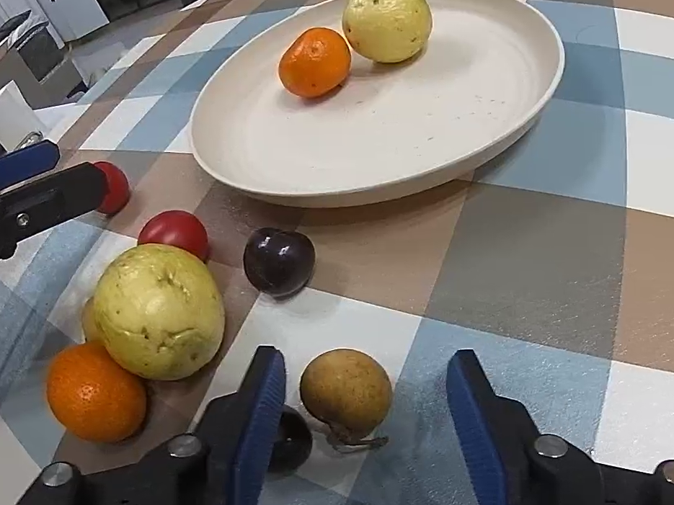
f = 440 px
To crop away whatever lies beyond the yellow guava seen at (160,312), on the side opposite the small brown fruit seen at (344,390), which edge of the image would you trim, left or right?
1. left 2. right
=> 1
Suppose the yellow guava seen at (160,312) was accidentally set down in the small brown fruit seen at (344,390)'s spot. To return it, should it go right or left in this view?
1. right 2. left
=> 2
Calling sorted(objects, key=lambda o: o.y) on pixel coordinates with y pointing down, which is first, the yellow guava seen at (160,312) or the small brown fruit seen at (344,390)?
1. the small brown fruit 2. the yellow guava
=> 2
